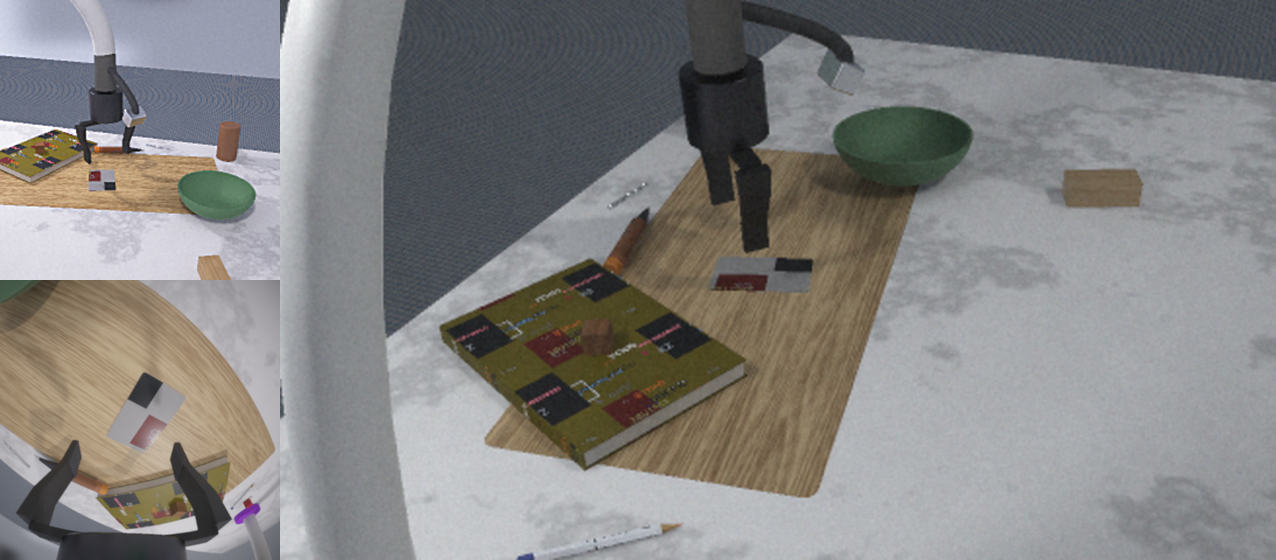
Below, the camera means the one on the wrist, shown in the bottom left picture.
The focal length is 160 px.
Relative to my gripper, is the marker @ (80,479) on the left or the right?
left

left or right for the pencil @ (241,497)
right

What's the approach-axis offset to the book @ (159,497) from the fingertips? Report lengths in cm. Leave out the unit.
2.2

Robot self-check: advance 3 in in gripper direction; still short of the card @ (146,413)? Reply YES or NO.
NO

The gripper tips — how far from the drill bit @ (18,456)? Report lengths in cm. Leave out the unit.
18.8

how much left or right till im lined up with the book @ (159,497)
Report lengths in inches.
right by 2.1

